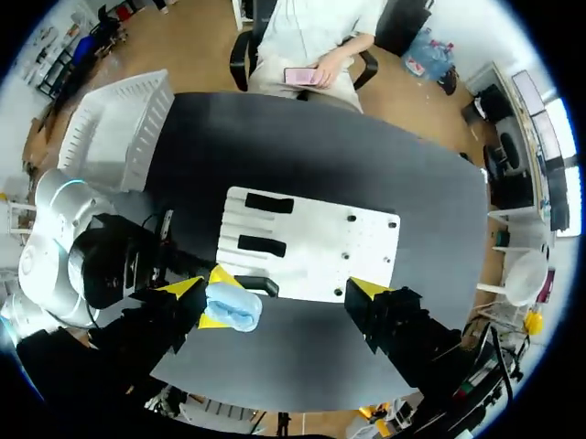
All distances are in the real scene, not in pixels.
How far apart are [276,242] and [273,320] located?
0.140m

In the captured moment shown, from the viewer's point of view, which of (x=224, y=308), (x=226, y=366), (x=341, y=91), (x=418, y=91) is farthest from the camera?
(x=418, y=91)

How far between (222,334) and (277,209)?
0.242m

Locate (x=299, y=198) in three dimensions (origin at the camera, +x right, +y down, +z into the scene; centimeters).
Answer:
(2.7, -2.4, 29.8)

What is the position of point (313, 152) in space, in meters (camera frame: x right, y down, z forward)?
(0.052, -0.103, 0.312)

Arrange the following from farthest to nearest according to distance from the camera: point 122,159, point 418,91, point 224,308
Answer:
point 418,91 → point 122,159 → point 224,308

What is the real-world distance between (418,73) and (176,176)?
2.053 meters

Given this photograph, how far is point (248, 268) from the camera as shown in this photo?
0.289 metres

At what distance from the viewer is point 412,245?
0.303m

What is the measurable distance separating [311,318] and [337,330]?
57 millimetres

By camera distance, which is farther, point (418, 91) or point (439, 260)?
point (418, 91)

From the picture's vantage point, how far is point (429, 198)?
0.312 meters

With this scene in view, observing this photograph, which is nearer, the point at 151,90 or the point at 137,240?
the point at 137,240

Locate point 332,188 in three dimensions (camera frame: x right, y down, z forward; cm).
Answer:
(8.2, -4.0, 30.7)

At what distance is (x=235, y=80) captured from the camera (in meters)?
0.611

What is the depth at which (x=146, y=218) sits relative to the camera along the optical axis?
295 mm

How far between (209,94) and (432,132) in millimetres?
1639

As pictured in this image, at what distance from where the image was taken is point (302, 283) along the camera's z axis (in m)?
0.289

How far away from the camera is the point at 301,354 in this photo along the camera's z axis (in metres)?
0.285

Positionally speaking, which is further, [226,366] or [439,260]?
[439,260]

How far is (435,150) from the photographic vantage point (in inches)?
12.63

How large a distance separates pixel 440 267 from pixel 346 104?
0.595 metres

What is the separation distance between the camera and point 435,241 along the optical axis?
0.306 m
